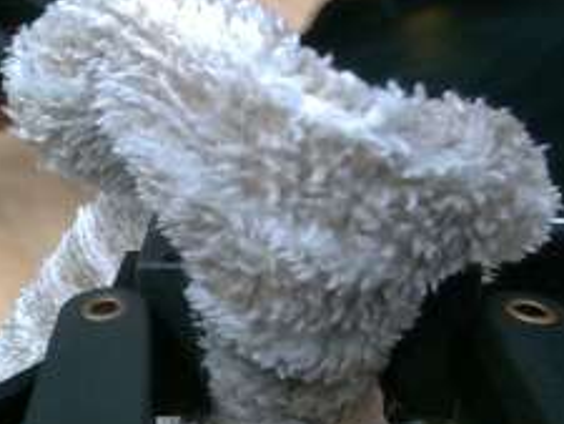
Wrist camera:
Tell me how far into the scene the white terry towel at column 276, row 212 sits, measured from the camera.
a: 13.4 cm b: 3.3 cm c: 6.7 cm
c

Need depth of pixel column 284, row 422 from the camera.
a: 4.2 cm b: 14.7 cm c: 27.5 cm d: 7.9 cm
d

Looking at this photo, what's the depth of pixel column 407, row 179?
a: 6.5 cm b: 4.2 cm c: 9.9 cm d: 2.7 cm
a

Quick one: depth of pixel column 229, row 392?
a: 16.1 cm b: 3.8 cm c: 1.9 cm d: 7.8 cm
d

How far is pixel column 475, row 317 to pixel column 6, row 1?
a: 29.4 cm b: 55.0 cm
a

